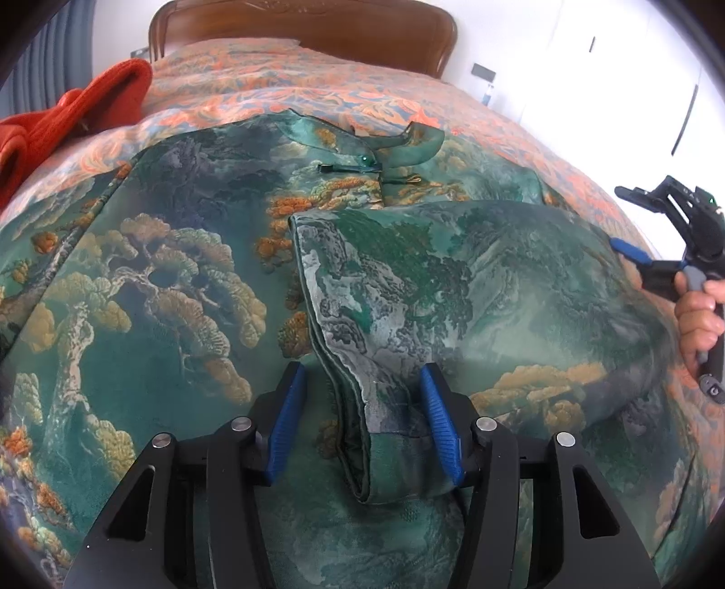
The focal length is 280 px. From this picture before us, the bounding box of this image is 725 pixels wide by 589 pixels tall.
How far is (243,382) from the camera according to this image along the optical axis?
0.286ft

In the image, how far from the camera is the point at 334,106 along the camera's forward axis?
0.276 metres

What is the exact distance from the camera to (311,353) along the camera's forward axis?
4.10 inches

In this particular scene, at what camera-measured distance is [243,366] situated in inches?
3.56

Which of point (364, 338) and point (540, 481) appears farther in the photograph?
point (364, 338)

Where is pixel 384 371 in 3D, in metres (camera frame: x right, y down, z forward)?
(0.009, 0.024, 0.092)

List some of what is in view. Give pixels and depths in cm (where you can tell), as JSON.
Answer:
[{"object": "wooden headboard", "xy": [308, 22]}, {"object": "bed", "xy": [281, 91], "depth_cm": 30.2}, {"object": "red knitted garment", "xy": [76, 113]}]

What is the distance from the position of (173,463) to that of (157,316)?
61 millimetres

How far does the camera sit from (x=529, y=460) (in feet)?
0.186

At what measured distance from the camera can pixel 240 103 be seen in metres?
0.252

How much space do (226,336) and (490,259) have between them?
0.423 feet

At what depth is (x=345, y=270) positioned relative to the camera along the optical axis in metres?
0.103

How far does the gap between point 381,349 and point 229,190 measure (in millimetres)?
124

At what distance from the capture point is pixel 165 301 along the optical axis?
94mm

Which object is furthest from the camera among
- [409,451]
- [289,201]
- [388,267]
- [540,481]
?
[289,201]

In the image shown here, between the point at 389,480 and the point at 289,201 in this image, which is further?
the point at 289,201

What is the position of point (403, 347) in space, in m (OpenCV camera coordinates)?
(0.016, 0.017, 0.101)
